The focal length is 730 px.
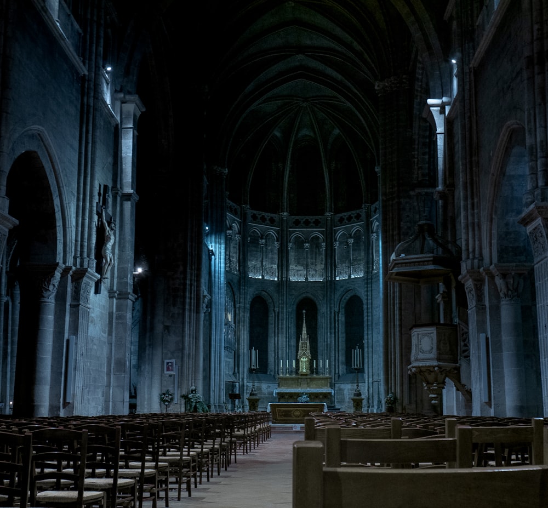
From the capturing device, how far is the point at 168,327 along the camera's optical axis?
2958 centimetres

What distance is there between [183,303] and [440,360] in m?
14.7

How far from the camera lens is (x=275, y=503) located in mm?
7238

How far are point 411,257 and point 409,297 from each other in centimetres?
813

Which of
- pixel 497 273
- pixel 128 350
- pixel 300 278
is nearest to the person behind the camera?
pixel 497 273

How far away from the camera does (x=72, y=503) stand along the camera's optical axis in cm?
498

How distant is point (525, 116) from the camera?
13055mm

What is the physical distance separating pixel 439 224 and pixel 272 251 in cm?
2237

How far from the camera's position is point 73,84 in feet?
56.3

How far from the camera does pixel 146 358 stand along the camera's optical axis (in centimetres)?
2936

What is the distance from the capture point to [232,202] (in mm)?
43750

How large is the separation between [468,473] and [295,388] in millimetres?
35830

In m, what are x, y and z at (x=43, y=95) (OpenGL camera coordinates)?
(-4.76, 3.28, -15.03)

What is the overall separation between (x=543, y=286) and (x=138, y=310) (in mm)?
26979

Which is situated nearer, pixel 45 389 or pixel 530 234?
pixel 530 234

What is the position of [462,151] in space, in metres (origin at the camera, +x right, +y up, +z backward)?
(4.57, 2.49, -17.69)

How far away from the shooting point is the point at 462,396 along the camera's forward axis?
18781mm

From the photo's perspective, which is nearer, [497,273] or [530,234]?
[530,234]

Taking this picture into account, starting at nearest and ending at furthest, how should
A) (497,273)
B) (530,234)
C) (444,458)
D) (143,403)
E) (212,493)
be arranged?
(444,458), (212,493), (530,234), (497,273), (143,403)

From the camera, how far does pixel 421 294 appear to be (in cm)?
2542

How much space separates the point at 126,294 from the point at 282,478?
1127 centimetres

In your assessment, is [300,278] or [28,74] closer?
[28,74]

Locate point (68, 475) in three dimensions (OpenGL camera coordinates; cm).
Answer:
(-133, -143, -470)
